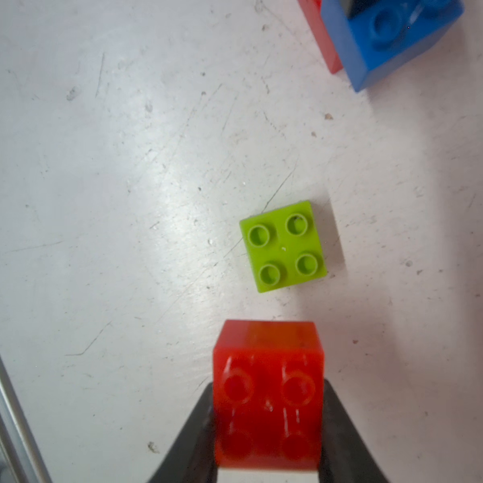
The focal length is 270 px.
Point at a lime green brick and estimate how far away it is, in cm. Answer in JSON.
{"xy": [281, 240], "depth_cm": 12.6}
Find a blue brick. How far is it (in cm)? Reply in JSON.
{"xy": [397, 29], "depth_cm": 8.5}
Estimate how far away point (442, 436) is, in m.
0.14
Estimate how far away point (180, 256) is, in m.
0.14
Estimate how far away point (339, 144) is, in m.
0.13
